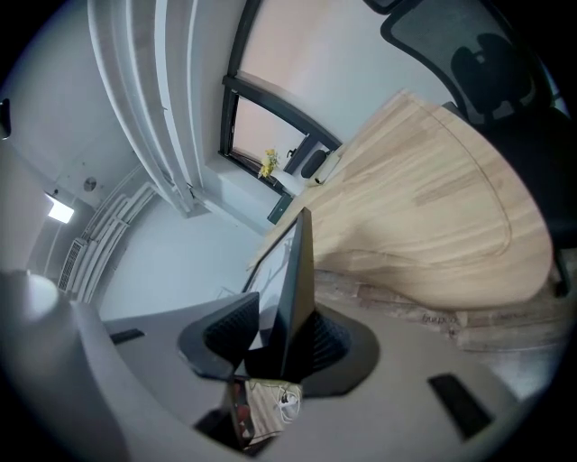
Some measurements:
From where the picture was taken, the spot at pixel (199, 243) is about 2.111 m away.
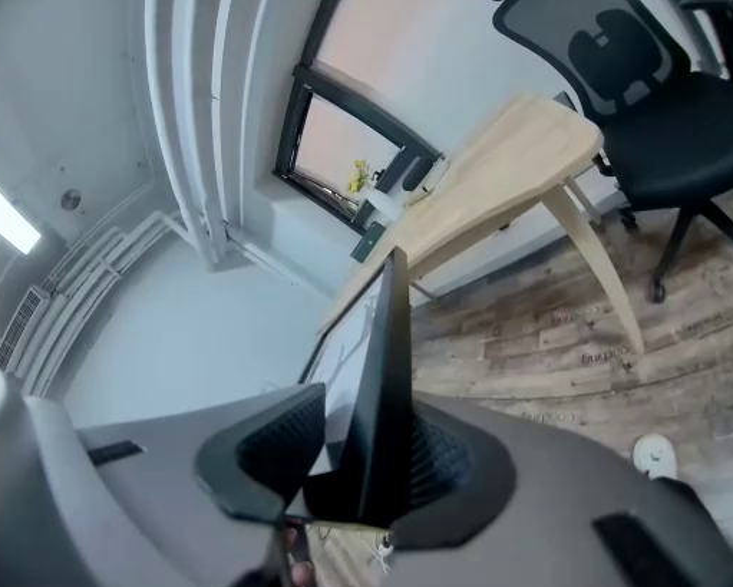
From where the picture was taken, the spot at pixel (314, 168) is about 1.635 m away.
